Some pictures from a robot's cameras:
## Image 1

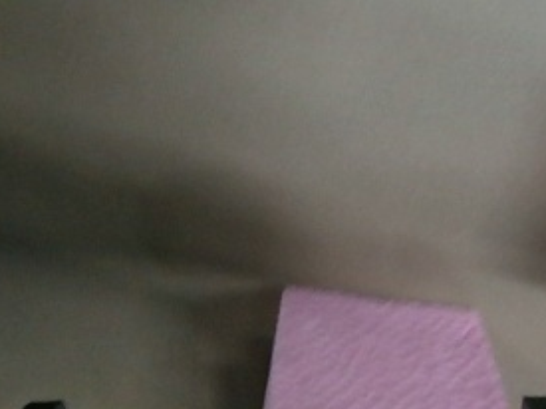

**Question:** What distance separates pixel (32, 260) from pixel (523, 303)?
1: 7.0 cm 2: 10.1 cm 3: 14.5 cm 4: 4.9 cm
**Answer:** 3: 14.5 cm

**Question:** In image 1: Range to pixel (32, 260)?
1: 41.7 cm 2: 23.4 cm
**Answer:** 2: 23.4 cm

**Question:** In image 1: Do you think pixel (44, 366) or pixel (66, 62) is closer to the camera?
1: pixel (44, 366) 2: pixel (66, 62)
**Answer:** 2: pixel (66, 62)

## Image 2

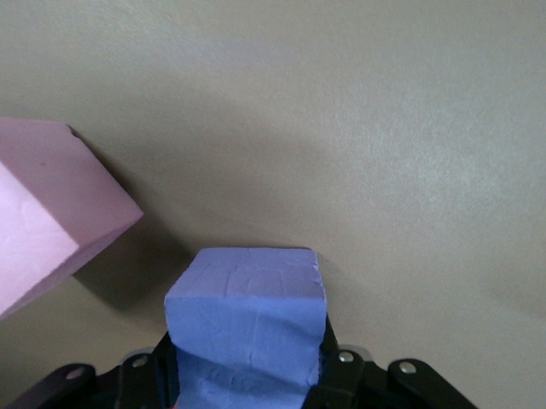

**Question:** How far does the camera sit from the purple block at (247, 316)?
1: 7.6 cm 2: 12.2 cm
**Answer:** 2: 12.2 cm

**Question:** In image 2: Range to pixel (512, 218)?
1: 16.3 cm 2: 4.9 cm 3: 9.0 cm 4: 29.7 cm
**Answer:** 1: 16.3 cm

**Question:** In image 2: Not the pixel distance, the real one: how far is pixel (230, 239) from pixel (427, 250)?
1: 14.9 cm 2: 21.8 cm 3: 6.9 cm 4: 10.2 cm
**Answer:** 4: 10.2 cm

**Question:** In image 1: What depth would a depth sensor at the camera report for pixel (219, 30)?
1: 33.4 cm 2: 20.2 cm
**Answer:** 2: 20.2 cm

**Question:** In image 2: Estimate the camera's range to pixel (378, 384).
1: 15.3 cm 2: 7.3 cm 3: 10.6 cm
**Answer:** 3: 10.6 cm

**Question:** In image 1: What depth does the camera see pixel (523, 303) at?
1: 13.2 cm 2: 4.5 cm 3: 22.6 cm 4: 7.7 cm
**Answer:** 3: 22.6 cm

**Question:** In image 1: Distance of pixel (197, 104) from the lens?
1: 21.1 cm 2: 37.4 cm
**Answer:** 1: 21.1 cm

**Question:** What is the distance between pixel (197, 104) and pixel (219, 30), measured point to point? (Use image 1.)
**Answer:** 2.1 cm

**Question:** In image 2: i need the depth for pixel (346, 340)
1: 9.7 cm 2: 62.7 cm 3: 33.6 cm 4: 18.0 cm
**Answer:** 4: 18.0 cm

